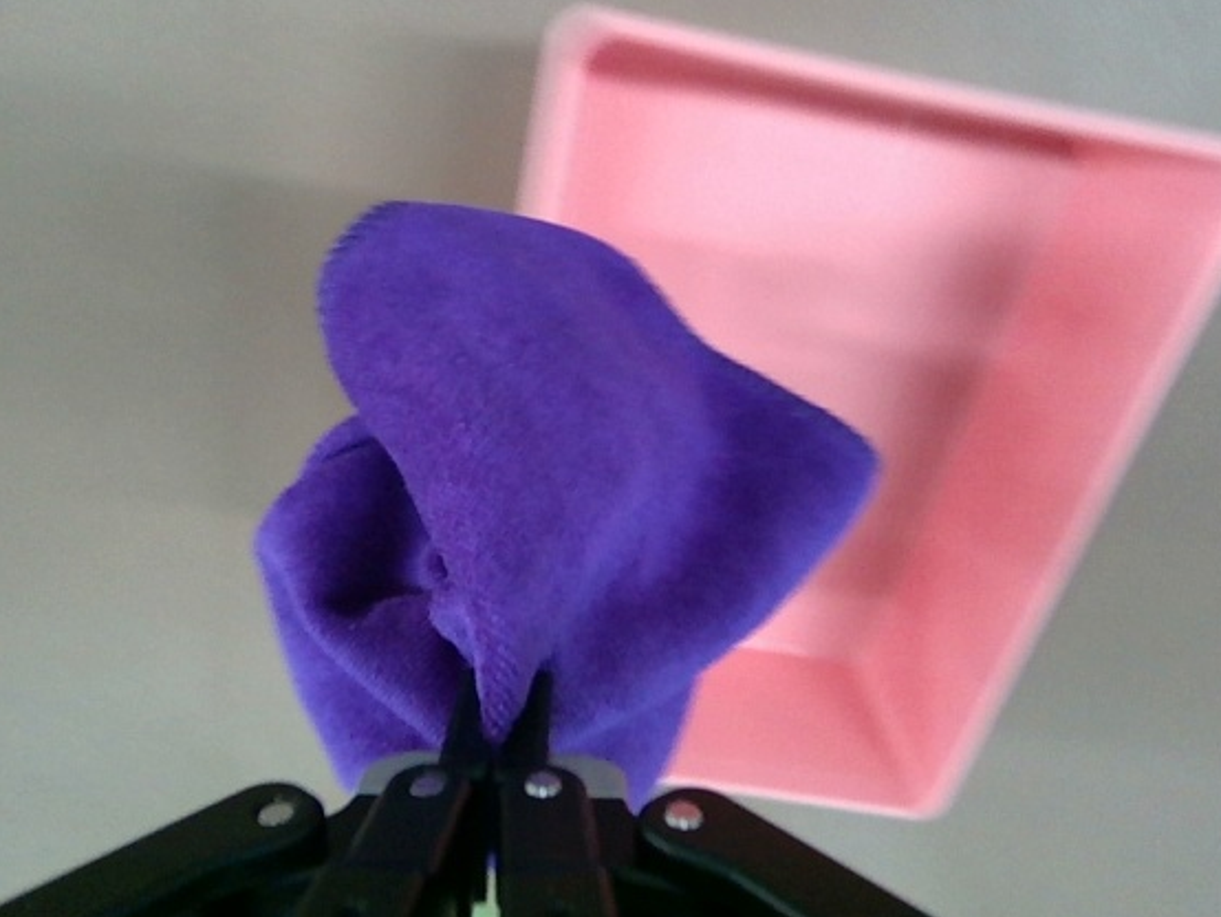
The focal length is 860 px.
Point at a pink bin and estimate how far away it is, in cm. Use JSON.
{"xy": [1092, 452], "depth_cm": 33.9}
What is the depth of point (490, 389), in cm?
14.5
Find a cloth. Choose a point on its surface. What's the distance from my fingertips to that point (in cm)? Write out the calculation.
Where the fingertips would meet: at (511, 721), depth: about 16.4 cm
Cloth: at (563, 519), depth: about 13.9 cm
Forward = object depth - fingertip depth = 13.9 - 16.4 = -2.5 cm
Right of the fingertips: about 1.0 cm
Down from the fingertips: about -4.2 cm
Total distance = sqrt(forward^2 + right^2 + down^2) = sqrt((-2.5)^2 + 1.0^2 + (-4.2)^2) = 5.0 cm
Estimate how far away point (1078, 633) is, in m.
0.49
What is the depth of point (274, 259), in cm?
40.2
